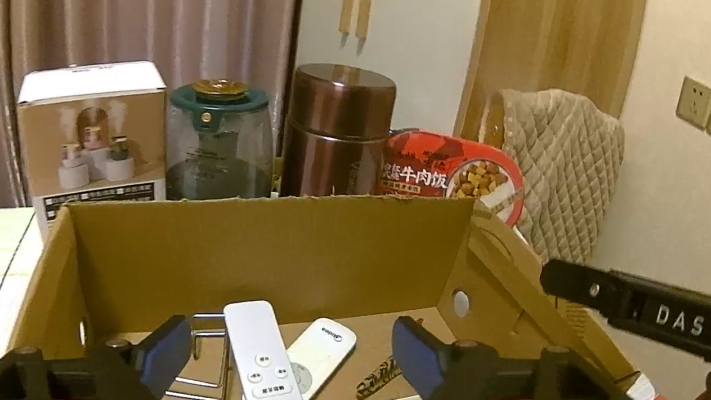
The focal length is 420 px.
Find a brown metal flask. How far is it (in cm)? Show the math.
Location: (340, 111)
Opposite edges: (285, 125), (384, 143)
Apparent size = sqrt((384 - 285)^2 + (143 - 125)^2) = 101 px
Physical size ≈ 10.6 cm
Distance = focal length * physical size / apparent size = 420 * 10.6 / 101 = 44.1 cm
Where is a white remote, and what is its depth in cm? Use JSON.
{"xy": [271, 393], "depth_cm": 27.3}
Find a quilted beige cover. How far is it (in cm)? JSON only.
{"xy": [565, 146], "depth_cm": 60.5}
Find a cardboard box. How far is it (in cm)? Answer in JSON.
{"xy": [71, 113], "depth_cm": 31.1}
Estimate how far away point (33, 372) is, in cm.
7.7
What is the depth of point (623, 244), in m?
0.738
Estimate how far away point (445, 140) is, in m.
0.486
